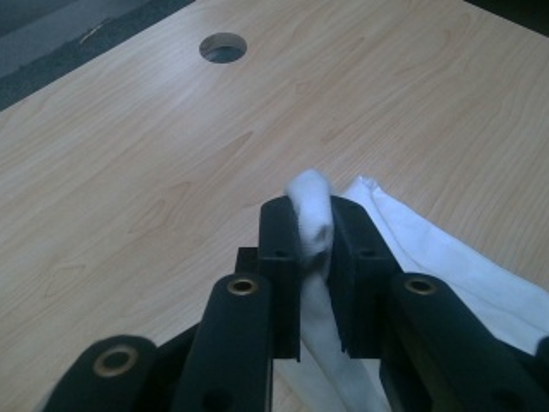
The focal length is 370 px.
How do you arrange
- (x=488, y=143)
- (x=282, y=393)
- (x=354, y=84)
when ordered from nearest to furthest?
(x=282, y=393) → (x=488, y=143) → (x=354, y=84)

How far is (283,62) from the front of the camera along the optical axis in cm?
37.5

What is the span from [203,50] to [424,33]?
0.779 ft

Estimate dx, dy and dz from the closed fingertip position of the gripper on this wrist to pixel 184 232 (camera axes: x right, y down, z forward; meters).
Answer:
(-0.076, 0.012, 0.166)

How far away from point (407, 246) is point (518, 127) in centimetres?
16.8

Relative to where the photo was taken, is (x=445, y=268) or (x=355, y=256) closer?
(x=355, y=256)

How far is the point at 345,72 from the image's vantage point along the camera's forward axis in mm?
368

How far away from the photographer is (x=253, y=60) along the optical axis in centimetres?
37.6

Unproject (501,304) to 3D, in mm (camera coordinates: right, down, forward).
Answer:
(155, 67, 253)

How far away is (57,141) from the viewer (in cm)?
32.2

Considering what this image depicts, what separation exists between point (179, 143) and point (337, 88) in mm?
158

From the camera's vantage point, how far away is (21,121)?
0.334 metres

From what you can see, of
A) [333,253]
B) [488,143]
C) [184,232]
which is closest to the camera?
[333,253]

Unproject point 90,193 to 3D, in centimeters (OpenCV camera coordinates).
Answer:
(-14.8, -1.0, 29.6)

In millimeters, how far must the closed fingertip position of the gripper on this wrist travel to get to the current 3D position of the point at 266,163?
203

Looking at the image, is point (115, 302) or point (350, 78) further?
point (350, 78)

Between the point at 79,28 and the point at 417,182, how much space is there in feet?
4.797

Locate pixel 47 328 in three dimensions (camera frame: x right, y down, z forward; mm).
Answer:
(-151, 81, 244)

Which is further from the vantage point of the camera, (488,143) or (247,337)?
(488,143)

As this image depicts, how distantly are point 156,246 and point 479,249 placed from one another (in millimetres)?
238

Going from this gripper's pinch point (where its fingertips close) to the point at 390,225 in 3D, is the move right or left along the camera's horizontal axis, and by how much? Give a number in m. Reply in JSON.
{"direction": "right", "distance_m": 0.079}

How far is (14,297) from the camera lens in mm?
254

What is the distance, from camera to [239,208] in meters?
0.290

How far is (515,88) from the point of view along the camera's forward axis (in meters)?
0.359

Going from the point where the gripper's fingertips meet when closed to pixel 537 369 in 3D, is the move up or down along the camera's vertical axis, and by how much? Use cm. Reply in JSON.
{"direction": "down", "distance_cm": 1.9}

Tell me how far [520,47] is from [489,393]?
45.4 cm

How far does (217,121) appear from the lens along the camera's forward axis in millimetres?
335
